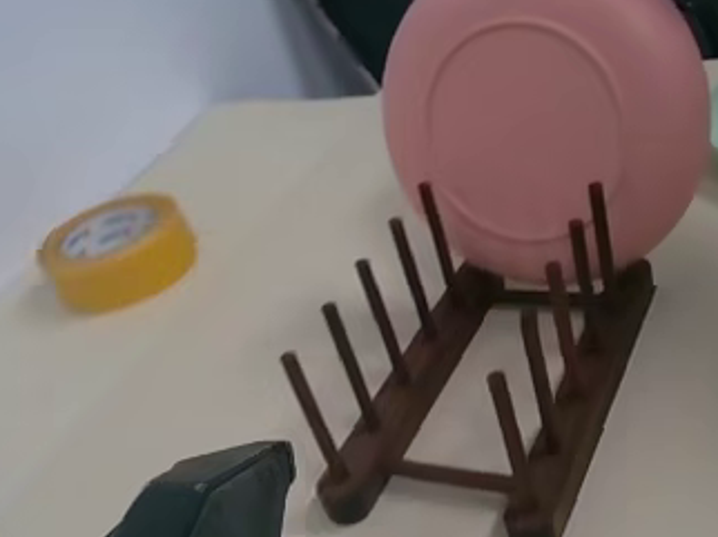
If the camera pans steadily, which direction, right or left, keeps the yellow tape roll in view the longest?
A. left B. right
A
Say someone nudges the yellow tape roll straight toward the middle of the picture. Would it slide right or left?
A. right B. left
A
